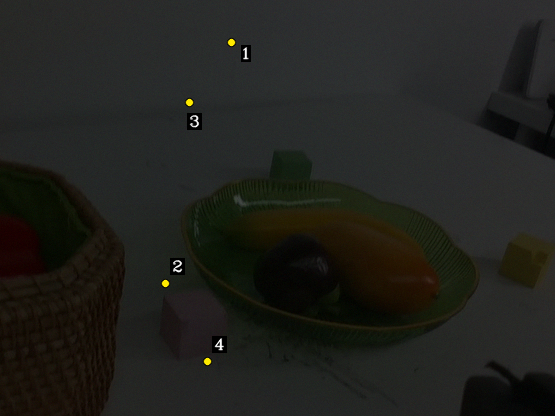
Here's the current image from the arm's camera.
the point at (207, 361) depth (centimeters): 48.8
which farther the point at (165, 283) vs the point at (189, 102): point at (189, 102)
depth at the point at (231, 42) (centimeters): 91.1
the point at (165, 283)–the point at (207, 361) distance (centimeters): 10.0
